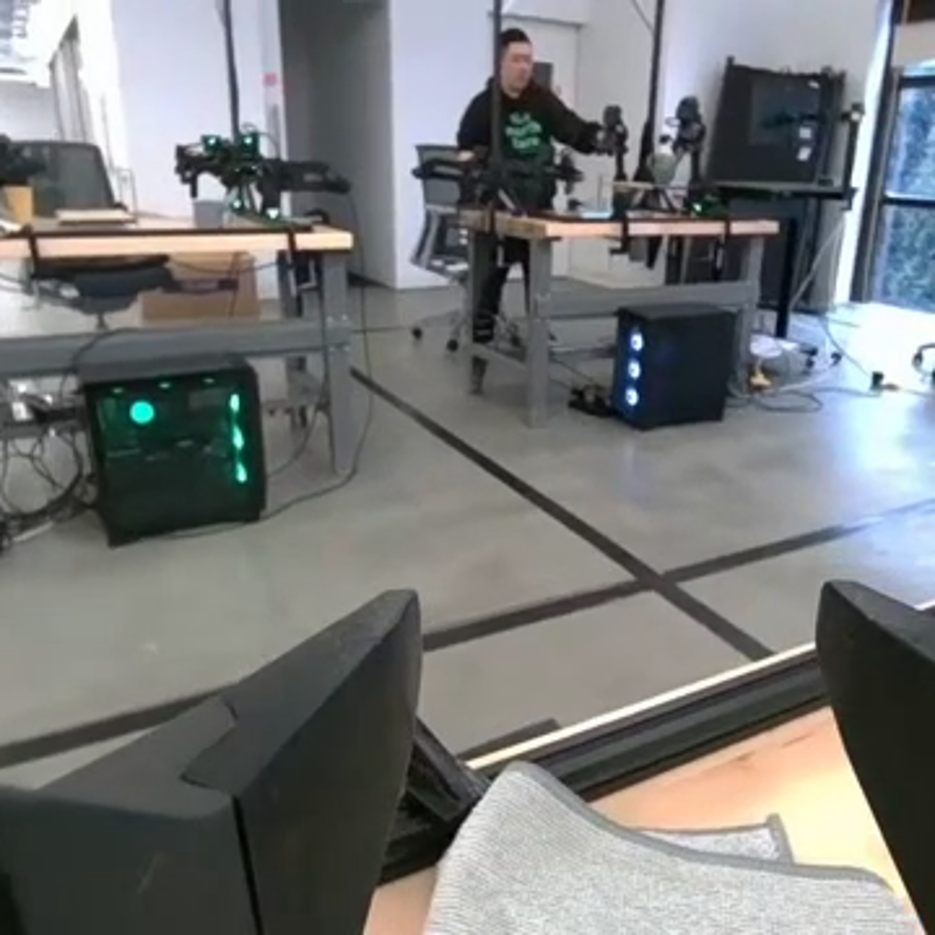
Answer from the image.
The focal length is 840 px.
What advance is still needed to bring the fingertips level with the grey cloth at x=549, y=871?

123 mm

